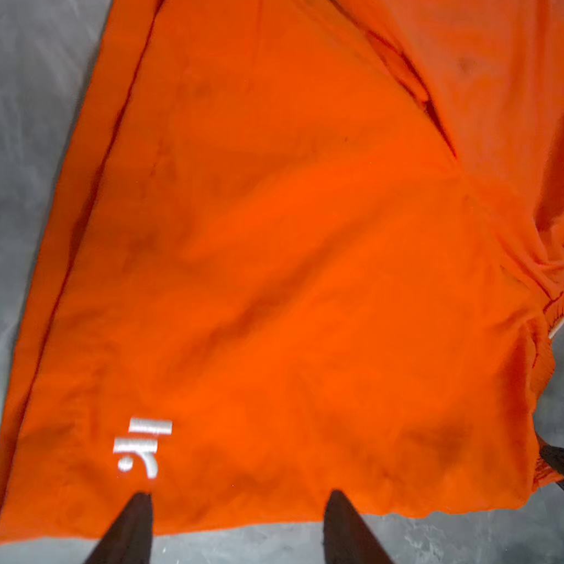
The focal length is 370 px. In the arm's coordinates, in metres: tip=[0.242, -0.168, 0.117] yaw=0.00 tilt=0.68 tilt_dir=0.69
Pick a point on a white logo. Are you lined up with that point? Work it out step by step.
White logo: at (128, 446)
Where the gripper would land if it went straight down: (125, 402)
Gap right in the image ~ 0.001 m
Gap up in the image ~ -0.021 m
Image right, in the arm's axes = (cos(yaw), sin(yaw)) = (cos(0.00), sin(0.00)) = (1.000, 0.000)
Image up, in the arm's axes = (-sin(yaw), cos(yaw)) = (0.000, 1.000)
Move = gap right * image right + gap up * image up = 0.001 * (1.000, 0.000) + (-0.021) * (0.000, 1.000) = (0.001, -0.021) m
New position = tip + move = (0.242, -0.168) + (0.001, -0.021) = (0.243, -0.189) m
Length of the move = sqrt(0.001**2 + (-0.021)**2) = 0.021 m
Lined up (within 0.02 m)? 0.021 >= 0.02, so no
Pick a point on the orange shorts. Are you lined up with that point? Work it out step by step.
Orange shorts: at (344, 171)
Where the gripper would land if it went straight down: (125, 402)
Gap right in the image ~ 0.139 m
Gap up in the image ~ 0.123 m
Image right, in the arm's axes = (cos(yaw), sin(yaw)) = (cos(0.00), sin(0.00)) = (1.000, 0.000)
Image up, in the arm's axes = (-sin(yaw), cos(yaw)) = (0.000, 1.000)
Move = gap right * image right + gap up * image up = 0.139 * (1.000, 0.000) + 0.123 * (0.000, 1.000) = (0.139, 0.123) m
New position = tip + move = (0.242, -0.168) + (0.139, 0.123) = (0.381, -0.045) m
Length of the move = sqrt(0.139**2 + 0.123**2) = 0.186 m
Lined up (within 0.02 m)? 0.186 >= 0.02, so no
